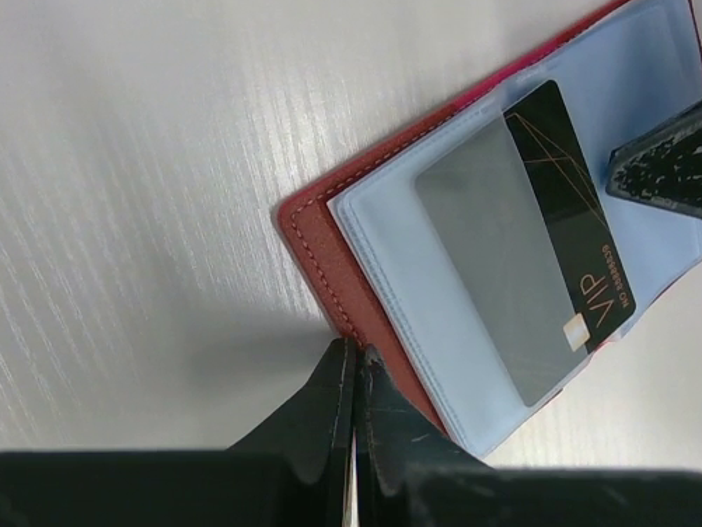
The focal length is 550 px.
far object the spot at (660,222) vs the spot at (109,445): spot at (660,222)
the spot at (114,400) z distance from camera (centimeters): 12.6
depth of the spot at (23,380) (centimeters): 11.6
the spot at (627,143) range from camera (centimeters): 17.1
